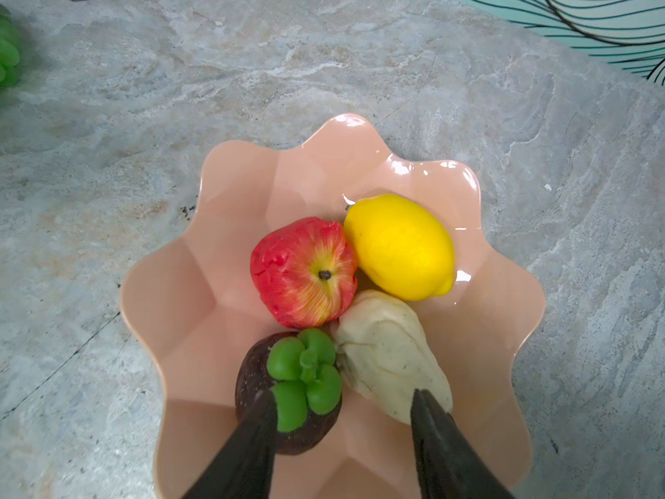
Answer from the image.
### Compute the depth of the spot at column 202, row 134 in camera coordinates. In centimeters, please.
It's 26.9 centimeters away.

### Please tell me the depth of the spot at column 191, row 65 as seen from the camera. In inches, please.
Its depth is about 11.5 inches.

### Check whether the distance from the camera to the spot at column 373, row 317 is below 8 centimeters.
No.

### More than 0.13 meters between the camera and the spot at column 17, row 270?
Yes.

